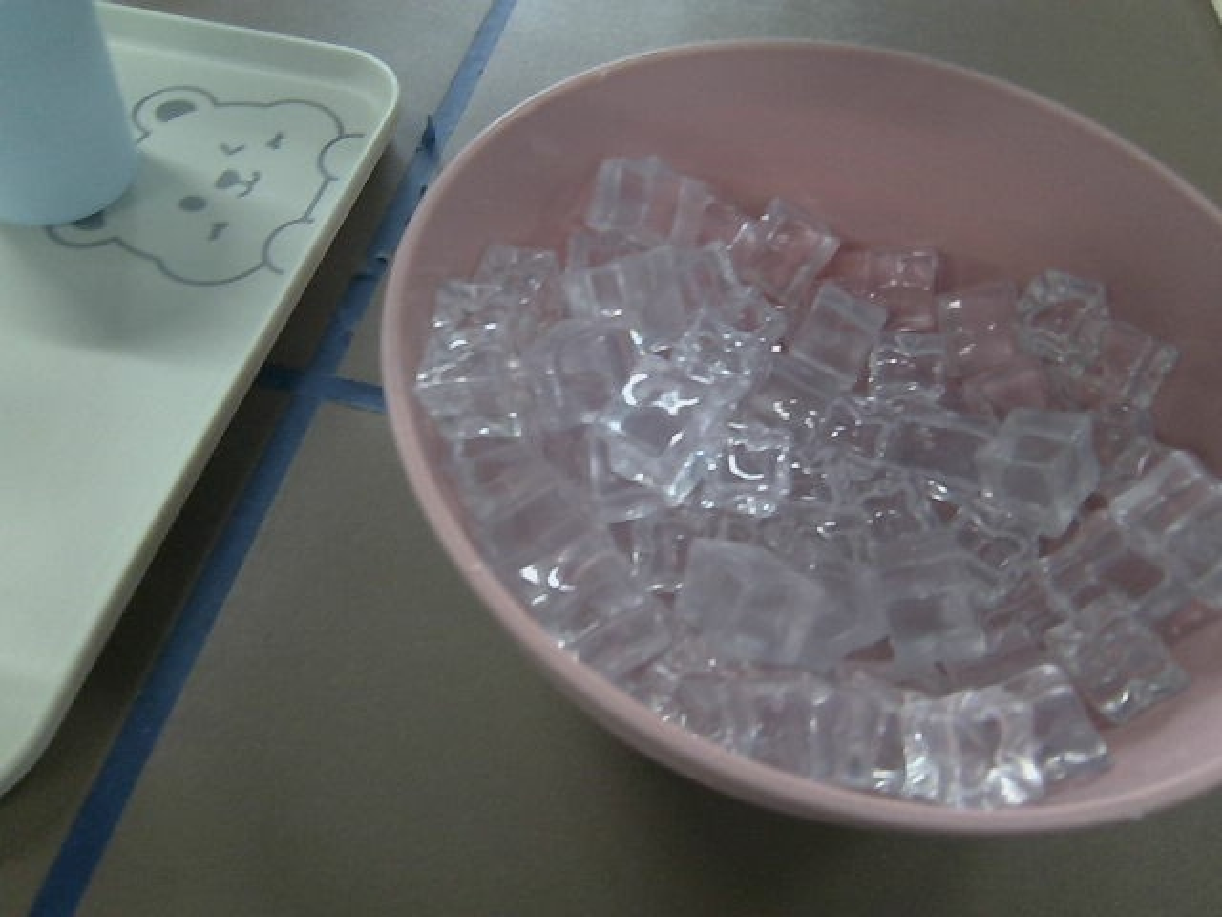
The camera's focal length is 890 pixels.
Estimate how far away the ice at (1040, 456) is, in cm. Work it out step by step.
True size: about 2.6 cm
Endpoints: (1000, 427), (1090, 492)
Size in pixels = sqrt((1090 - 1000)^2 + (492 - 427)^2) = 111 px
Distance from the camera = focal length * true size / size in pixels = 890 * 2.6 / 111 = 20.8 cm
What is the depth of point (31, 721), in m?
0.215
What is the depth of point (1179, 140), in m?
0.395
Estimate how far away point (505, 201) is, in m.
0.216
